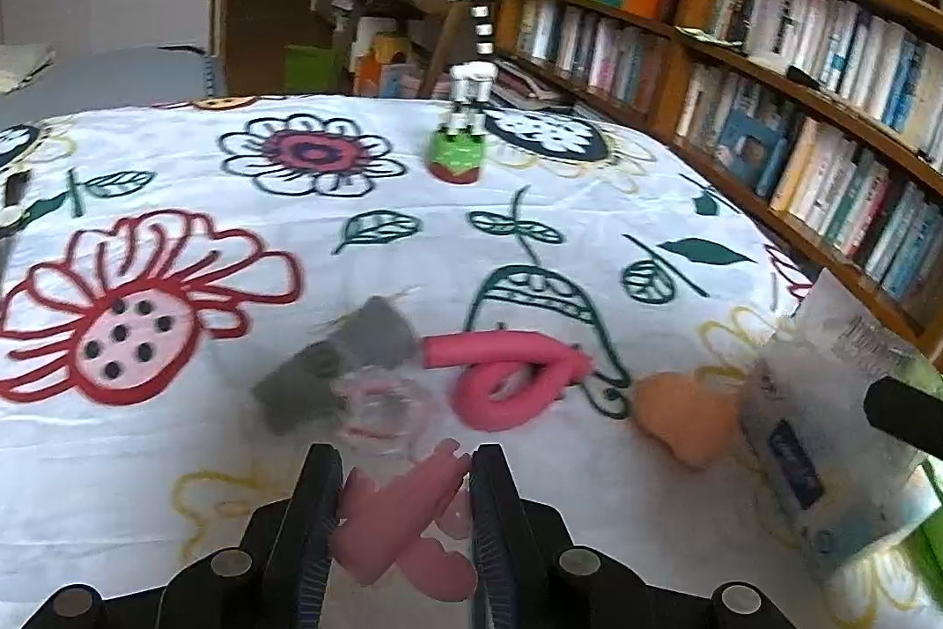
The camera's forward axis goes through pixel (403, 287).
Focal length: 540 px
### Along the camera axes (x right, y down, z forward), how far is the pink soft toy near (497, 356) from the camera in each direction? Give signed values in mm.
41, 18, 255

